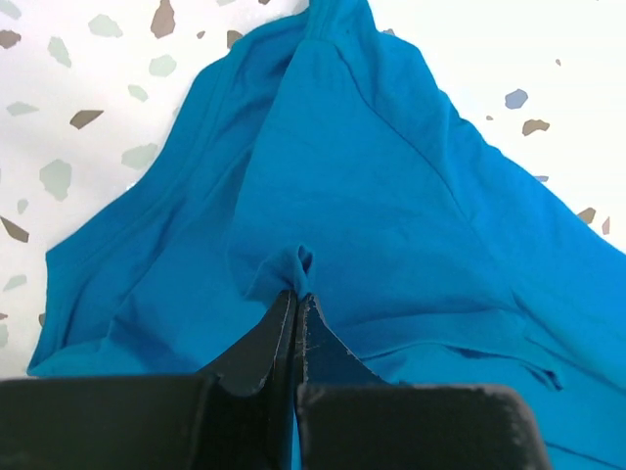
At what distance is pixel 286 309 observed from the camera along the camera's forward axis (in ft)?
0.391

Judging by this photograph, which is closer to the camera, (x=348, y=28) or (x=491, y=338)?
(x=348, y=28)

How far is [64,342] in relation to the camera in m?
0.224

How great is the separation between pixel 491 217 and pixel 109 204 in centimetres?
23.1

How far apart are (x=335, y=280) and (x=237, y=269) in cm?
5.8

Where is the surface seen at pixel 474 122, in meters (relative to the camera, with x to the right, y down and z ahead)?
(0.097, -0.072, 0.237)

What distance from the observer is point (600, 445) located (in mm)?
277

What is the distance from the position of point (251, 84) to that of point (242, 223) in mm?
79

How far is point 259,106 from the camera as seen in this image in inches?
8.64

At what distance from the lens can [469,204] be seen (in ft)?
0.783

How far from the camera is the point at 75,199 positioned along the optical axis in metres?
0.215

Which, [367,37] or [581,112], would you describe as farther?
[581,112]

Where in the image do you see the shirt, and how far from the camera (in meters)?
(391, 196), 0.235 meters

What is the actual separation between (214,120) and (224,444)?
0.196 m

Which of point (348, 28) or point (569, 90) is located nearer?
point (348, 28)

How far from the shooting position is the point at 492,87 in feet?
0.769

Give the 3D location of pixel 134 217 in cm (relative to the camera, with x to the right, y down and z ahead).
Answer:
(-10.6, -1.2, 21.8)

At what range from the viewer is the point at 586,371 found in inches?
10.51
